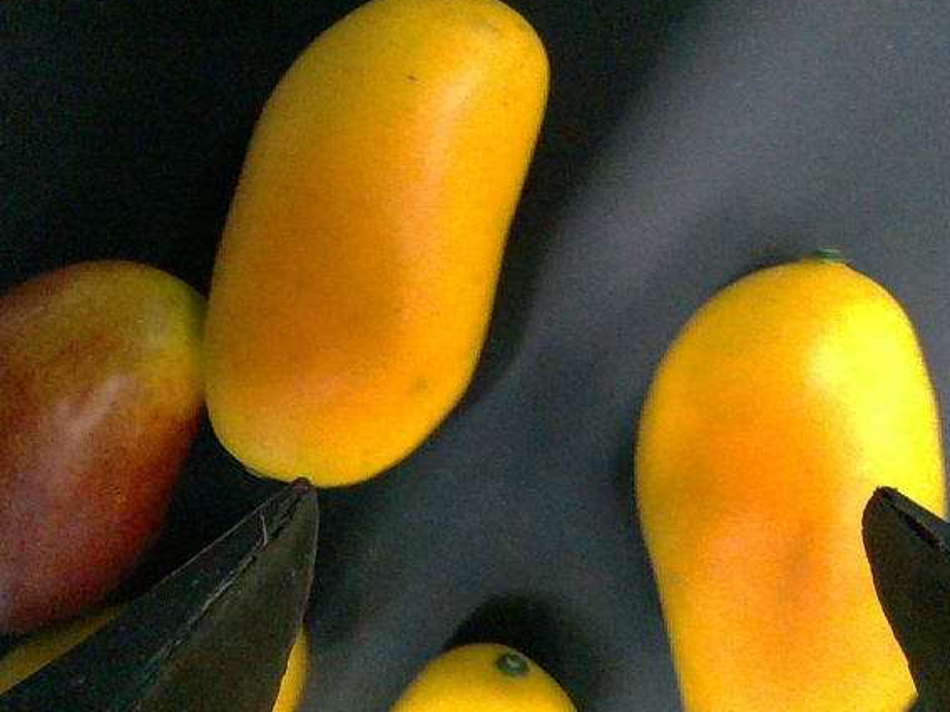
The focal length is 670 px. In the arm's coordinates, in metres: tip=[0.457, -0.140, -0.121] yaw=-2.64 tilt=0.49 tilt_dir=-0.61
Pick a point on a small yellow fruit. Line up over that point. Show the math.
Small yellow fruit: at (480, 697)
Spot straight below the gripper: (633, 421)
Offset right in the image ≈ -0.031 m
Offset up in the image ≈ -0.063 m
Image right, in the arm's axes = (cos(yaw), sin(yaw)) = (cos(-2.64), sin(-2.64)) = (-0.877, -0.481)
Image up, in the arm's axes = (-sin(yaw), cos(yaw)) = (0.481, -0.877)
Move = offset right × image right + offset up × image up = -0.031 × (-0.877, -0.481) + (-0.063) × (0.481, -0.877) = (-0.003, 0.070) m
Goal = tip + move = (0.457, -0.140) + (-0.003, 0.070) = (0.454, -0.070) m
Distance to move = √((-0.003)² + 0.070²) = 0.070 m
Lined up to begin with (within 0.02 m)? 0.070 ≥ 0.02, so no
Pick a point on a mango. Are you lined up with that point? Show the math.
Mango: at (790, 405)
Spot straight below the gripper: (633, 421)
Offset right in the image ≈ 0.032 m
Offset up in the image ≈ 0.013 m
Image right, in the arm's axes = (cos(yaw), sin(yaw)) = (cos(-2.64), sin(-2.64)) = (-0.877, -0.481)
Image up, in the arm's axes = (-sin(yaw), cos(yaw)) = (0.481, -0.877)
Move = offset right × image right + offset up × image up = 0.032 × (-0.877, -0.481) + 0.013 × (0.481, -0.877) = (-0.022, -0.027) m
Goal = tip + move = (0.457, -0.140) + (-0.022, -0.027) = (0.435, -0.167) m
Distance to move = √((-0.022)² + (-0.027)²) = 0.035 m
Lined up (within 0.02 m)? 0.035 ≥ 0.02, so no
